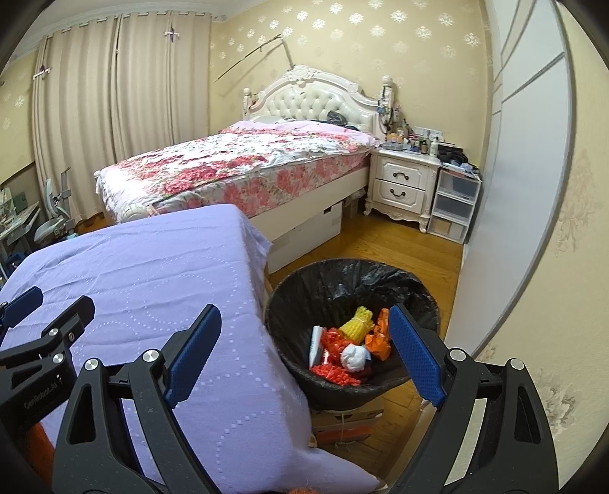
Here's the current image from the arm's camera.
### Using depth, how far is the floral cover at pixel [236, 167] from the white nightstand at pixel [403, 186]? (in metres)
1.236

### How far off is the white crumpled ball at pixel [353, 357] from whoever took this picture? (in metres)
0.319

### Tell me the distance between the camera and the trash bin at pixel [300, 300]. (in metres)
0.408

### What's the distance from my viewpoint to the purple-covered table at pixel [152, 274]? (in metres)
0.292

### Where along the depth axis is the white nightstand at pixel [403, 186], counting from the camera? (in metres)
1.582

### How far away from the viewer does the floral cover at pixel [236, 167] sit? (in metres)
0.844

### Is the flat cardboard box at pixel [349, 418] at less than 0.33 m from the camera?
no

### Need the closer of the point at [312, 195] and the point at [372, 87] to the camera.
point at [312, 195]

